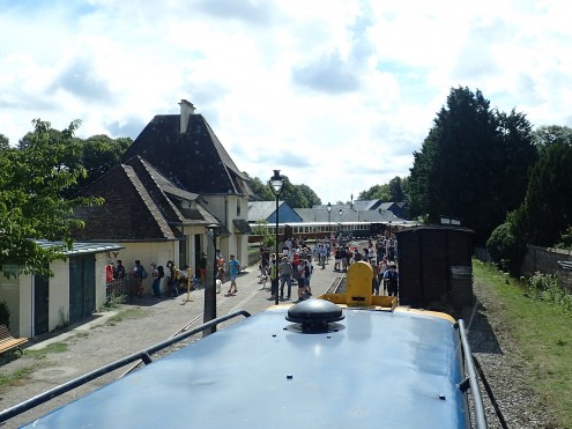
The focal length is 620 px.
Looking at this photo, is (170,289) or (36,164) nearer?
(36,164)

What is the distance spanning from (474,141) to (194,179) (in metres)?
22.9

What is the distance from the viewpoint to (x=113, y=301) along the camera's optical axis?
2338 cm

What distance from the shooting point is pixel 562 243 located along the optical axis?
89.6 feet

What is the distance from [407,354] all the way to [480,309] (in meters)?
15.7

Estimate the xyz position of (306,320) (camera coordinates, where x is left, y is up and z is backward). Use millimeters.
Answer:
(-191, -970, -5610)

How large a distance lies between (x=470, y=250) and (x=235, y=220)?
21.6m

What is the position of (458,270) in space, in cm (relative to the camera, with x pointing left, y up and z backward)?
(-551, -177, -1945)

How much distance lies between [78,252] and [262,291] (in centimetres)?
1004

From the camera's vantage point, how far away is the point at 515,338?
15387 mm

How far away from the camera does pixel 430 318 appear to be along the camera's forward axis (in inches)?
252

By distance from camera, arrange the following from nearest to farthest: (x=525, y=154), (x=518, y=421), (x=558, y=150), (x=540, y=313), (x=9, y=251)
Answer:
(x=518, y=421) → (x=9, y=251) → (x=540, y=313) → (x=558, y=150) → (x=525, y=154)

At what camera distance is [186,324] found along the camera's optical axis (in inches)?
743

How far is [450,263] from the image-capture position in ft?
63.6

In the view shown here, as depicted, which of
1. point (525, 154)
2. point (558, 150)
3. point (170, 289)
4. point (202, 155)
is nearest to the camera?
point (170, 289)

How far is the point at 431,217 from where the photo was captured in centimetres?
4969

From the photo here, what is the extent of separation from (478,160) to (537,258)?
1955 centimetres

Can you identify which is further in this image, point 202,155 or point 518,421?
point 202,155

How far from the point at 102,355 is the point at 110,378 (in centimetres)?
290

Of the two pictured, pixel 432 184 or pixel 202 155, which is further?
pixel 432 184

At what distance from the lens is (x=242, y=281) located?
33.0 m

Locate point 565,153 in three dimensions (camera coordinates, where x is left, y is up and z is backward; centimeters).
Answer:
(-1525, 334, -3289)

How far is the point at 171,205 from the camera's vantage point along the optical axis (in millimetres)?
31015
